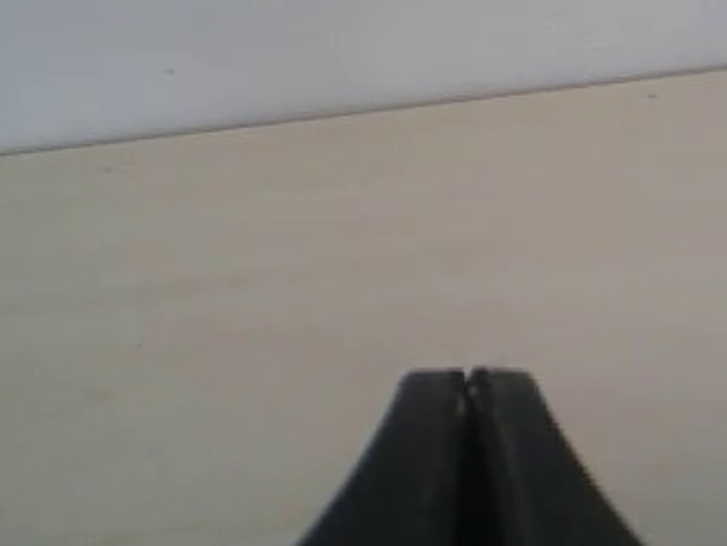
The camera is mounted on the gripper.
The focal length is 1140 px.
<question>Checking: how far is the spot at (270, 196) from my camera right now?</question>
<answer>roughly 53.4 centimeters</answer>
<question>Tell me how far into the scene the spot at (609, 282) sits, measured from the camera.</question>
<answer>roughly 47.6 centimeters</answer>
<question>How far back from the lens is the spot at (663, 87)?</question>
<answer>roughly 55.7 centimeters</answer>
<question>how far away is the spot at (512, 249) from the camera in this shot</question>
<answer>roughly 49.4 centimeters</answer>
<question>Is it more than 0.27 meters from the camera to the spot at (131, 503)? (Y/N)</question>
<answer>Y</answer>
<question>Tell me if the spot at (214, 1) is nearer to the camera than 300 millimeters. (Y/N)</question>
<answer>N</answer>
